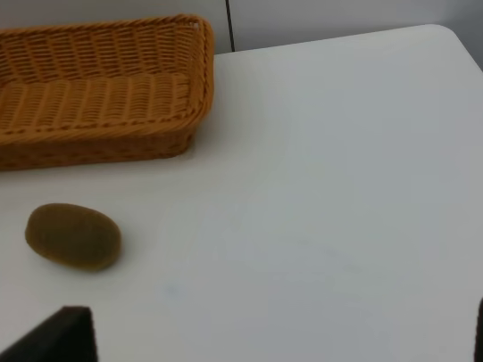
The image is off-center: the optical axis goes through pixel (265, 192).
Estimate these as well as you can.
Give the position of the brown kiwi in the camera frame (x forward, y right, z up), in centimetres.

43.0, -15.4, -3.3

